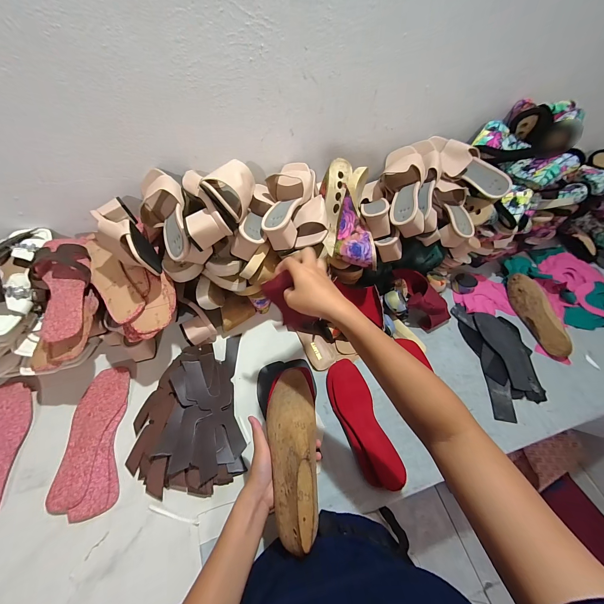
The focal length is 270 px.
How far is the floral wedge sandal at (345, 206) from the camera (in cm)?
62.1
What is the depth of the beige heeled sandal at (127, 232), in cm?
49.9
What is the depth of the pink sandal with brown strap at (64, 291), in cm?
49.4
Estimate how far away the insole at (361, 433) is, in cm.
55.9
